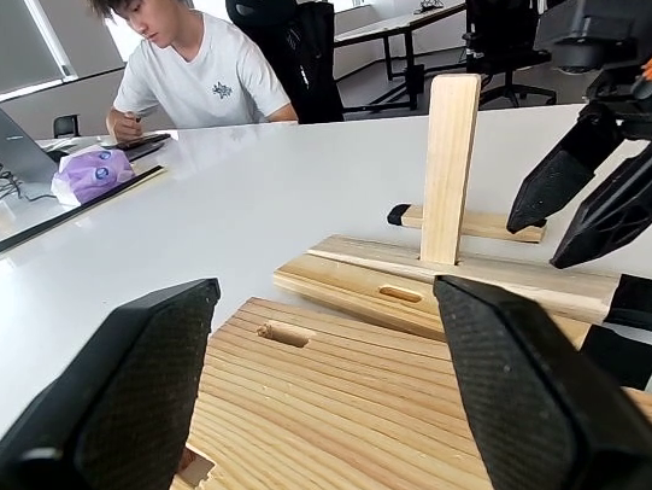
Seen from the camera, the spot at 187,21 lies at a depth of 102.1cm.
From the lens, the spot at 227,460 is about 16.0cm away.
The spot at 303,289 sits 28.0cm from the camera.
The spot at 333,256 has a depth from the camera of 30.3cm.
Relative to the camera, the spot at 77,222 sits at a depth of 57.0cm.
